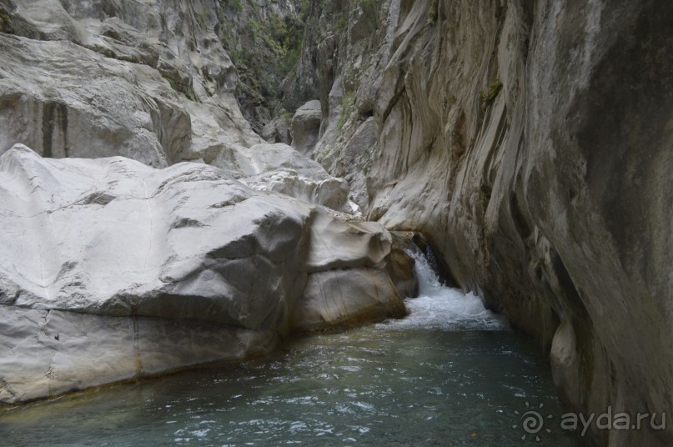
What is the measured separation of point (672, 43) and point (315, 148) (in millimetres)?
34826

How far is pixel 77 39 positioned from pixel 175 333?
16.1 metres

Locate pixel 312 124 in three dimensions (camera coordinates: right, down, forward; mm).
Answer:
(-1988, -8123, 41125)

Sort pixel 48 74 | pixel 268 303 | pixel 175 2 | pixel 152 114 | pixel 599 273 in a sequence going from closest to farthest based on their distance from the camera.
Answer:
pixel 599 273 < pixel 268 303 < pixel 48 74 < pixel 152 114 < pixel 175 2

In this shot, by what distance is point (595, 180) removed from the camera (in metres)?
2.63

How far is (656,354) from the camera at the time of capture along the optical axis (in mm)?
2463

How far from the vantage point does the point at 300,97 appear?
4619cm

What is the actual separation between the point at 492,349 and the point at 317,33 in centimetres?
4118

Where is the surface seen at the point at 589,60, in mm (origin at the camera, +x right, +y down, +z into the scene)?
(1320, -852, 2613)

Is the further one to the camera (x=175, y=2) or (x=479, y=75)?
(x=175, y=2)

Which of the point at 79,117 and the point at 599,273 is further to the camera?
the point at 79,117

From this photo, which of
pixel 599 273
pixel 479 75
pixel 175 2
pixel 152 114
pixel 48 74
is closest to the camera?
pixel 599 273

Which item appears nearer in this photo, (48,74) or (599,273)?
(599,273)

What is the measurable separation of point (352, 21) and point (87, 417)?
106ft

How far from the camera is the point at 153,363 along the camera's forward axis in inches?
228

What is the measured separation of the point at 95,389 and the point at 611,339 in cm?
491

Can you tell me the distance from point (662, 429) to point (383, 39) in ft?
86.7

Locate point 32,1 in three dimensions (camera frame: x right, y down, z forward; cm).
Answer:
(-1098, -802, 1805)

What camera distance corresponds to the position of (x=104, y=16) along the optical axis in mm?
23891

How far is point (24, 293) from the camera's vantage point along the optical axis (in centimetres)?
557

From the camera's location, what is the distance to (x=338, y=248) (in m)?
9.34

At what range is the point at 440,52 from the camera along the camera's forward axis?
13328mm

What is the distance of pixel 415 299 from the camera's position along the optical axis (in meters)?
10.7
